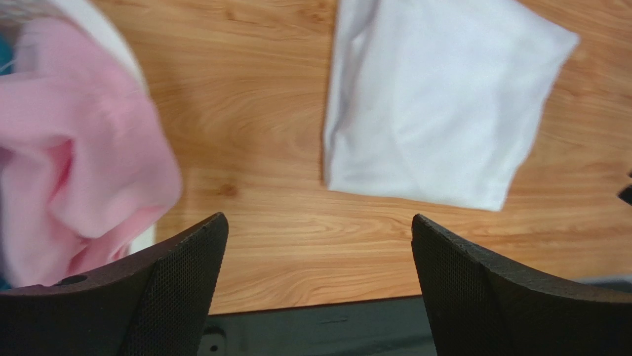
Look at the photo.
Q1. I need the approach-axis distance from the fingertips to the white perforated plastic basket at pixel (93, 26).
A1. 7.3 cm.

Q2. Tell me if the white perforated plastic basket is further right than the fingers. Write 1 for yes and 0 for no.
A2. 0

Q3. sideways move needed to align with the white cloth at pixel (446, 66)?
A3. Right 11.9 cm.

